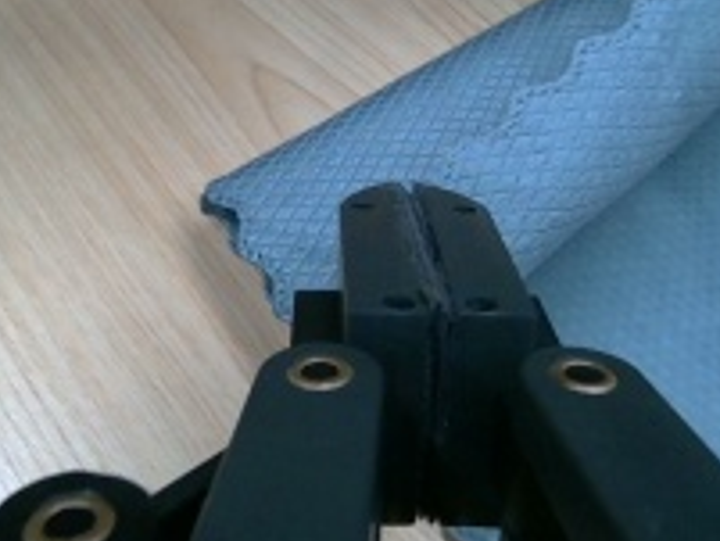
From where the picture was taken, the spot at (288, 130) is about 17.8 cm away.
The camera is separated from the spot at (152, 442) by 13.9 cm.
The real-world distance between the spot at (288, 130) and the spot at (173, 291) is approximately 4.8 cm.
